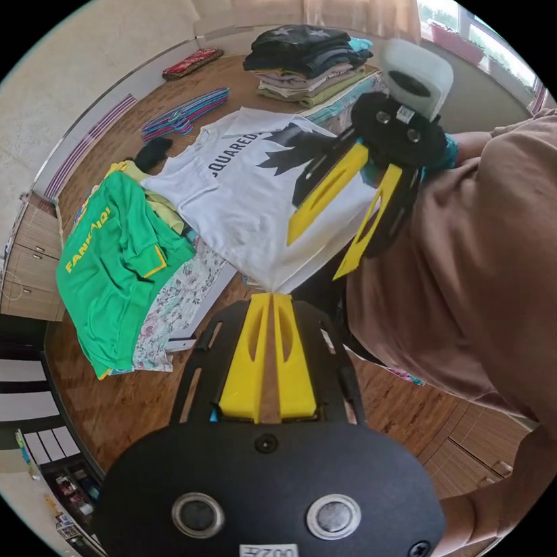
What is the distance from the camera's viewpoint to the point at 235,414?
0.056m

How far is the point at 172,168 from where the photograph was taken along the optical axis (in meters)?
0.757

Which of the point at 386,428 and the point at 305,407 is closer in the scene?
the point at 305,407

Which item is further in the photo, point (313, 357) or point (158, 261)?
point (158, 261)

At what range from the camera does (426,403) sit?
40.73 inches

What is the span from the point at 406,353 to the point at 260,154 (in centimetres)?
82.0

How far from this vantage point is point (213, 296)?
120.6cm

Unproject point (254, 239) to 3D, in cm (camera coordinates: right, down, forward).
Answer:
(-7.3, -11.7, 56.9)

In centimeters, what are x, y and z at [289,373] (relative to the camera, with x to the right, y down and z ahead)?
(0.5, 3.8, 7.1)

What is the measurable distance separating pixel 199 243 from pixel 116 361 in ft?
2.112

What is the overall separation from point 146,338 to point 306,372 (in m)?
0.958

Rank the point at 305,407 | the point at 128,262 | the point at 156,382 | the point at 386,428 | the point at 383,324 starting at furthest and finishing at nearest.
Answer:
the point at 156,382, the point at 386,428, the point at 128,262, the point at 383,324, the point at 305,407

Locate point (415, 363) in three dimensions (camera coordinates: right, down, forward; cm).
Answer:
(25.7, 15.3, 27.8)

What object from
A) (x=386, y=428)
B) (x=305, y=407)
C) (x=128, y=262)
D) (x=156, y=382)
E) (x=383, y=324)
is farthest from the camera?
(x=156, y=382)

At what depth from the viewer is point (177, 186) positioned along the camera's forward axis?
0.677 m

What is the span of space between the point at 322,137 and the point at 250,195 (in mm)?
391

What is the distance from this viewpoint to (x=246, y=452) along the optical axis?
0.130 feet

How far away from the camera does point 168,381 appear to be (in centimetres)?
128.3

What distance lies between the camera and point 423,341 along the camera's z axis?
25.2 centimetres

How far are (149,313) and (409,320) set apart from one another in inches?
34.73

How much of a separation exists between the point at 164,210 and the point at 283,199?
17.05 inches

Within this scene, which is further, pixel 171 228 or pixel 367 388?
pixel 367 388

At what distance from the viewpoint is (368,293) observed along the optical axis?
0.351m
